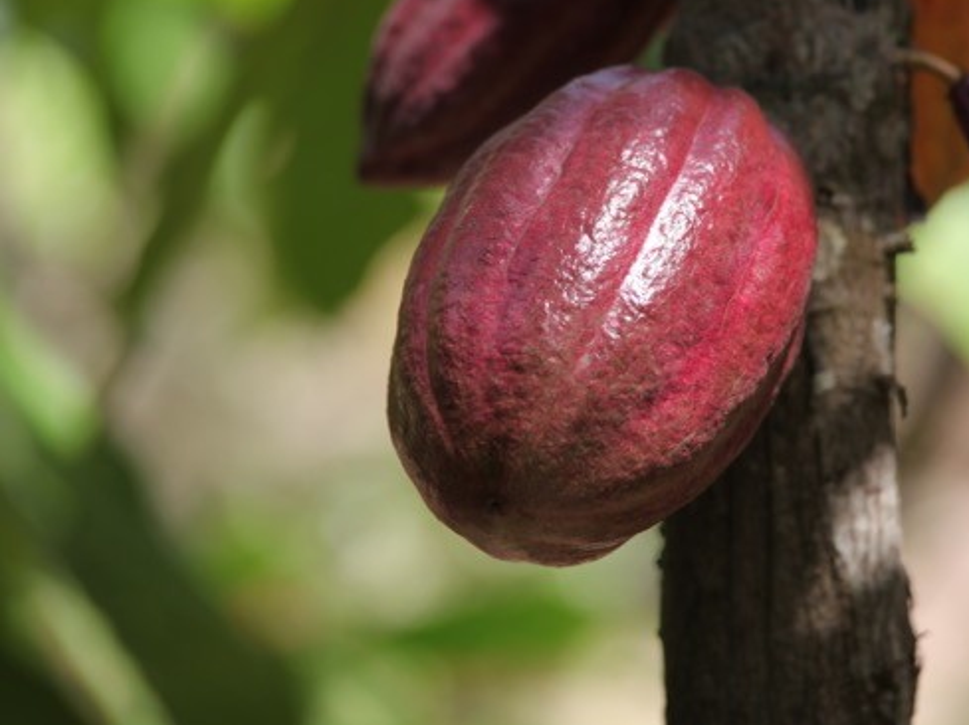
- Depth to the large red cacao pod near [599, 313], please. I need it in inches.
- Somewhere near 29.2 inches.
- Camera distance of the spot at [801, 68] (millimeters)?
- It's roughly 801 millimeters from the lens.
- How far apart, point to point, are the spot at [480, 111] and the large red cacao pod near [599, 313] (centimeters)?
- Close to 18.0 centimeters.
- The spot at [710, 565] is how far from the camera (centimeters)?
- It's about 78.6 centimeters away.
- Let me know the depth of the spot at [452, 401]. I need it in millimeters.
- 746 millimeters from the camera.
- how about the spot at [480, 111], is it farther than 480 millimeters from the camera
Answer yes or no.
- Yes.
